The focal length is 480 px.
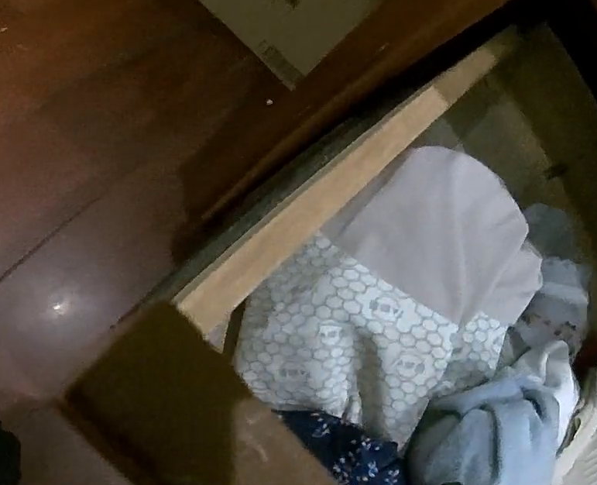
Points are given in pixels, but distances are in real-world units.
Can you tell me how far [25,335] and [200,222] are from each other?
0.671 ft

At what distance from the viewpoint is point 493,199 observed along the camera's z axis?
0.553 ft

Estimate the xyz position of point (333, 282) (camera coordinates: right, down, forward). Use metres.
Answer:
(0.011, 0.013, 0.156)

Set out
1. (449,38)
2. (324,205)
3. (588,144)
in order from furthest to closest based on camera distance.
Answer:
(588,144)
(449,38)
(324,205)

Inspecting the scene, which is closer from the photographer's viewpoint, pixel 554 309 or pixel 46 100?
pixel 554 309

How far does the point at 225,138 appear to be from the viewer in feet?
1.68

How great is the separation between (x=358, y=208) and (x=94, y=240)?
0.33 meters

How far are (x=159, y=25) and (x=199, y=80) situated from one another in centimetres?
8.7

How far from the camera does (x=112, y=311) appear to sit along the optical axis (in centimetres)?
41.6

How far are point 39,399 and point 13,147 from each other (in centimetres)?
24.7

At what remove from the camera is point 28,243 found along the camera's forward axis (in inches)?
15.40

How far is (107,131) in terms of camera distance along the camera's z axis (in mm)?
451

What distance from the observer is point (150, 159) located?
18.37 inches

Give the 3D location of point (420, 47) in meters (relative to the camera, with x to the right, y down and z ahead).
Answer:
(0.061, -0.097, 0.217)

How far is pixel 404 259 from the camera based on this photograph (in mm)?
157

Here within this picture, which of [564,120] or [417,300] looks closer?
[417,300]

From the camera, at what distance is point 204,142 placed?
0.50 metres

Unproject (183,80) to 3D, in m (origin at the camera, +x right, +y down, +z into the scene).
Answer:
(-0.121, -0.185, 0.505)

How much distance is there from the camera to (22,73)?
42.0 centimetres

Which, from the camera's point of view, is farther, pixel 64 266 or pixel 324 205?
pixel 64 266

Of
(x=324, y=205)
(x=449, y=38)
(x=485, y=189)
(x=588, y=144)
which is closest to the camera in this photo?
(x=324, y=205)

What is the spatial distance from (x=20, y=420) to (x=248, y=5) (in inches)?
19.78

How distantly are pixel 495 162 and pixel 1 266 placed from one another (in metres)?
0.41
